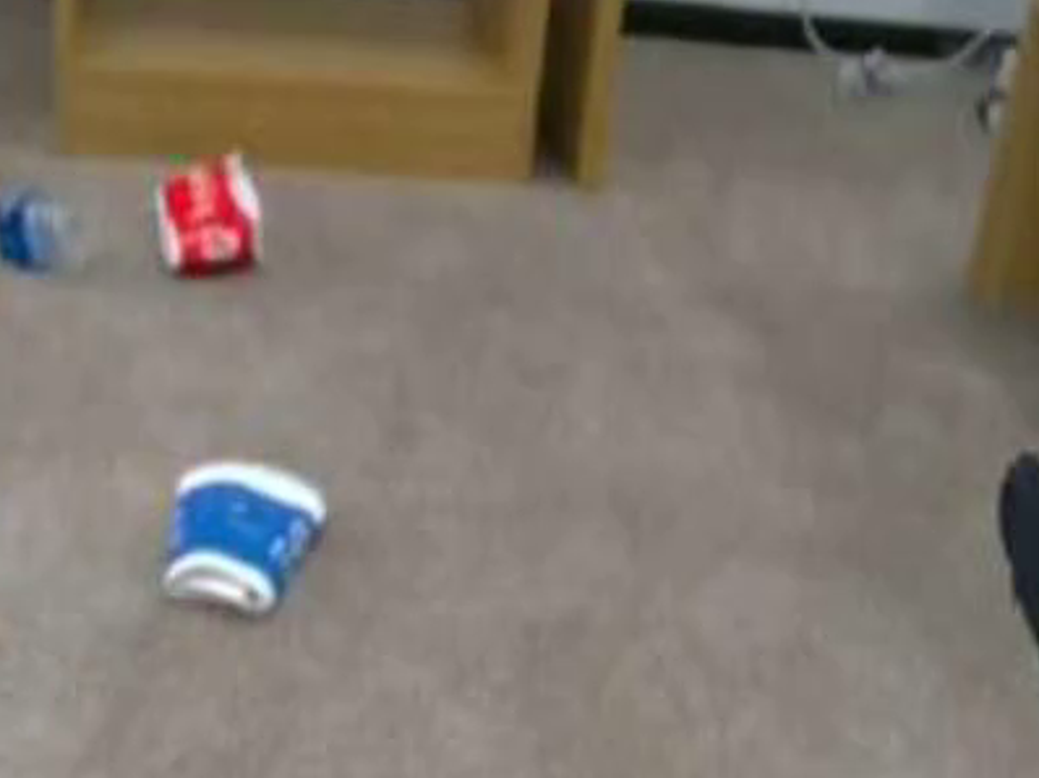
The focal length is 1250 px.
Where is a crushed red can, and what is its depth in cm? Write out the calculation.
Location: (210, 231)
Edge pixels: (156, 224), (259, 207)
Apparent span = √((259 − 156)² + (224 − 207)²) = 104 px
True span ≈ 10.9 cm
Distance from the camera = focal length × true span ÷ apparent span = 1250 × 10.9 ÷ 104 = 131.0 cm
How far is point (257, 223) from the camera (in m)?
1.29
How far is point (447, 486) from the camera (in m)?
1.05
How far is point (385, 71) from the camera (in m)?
1.56
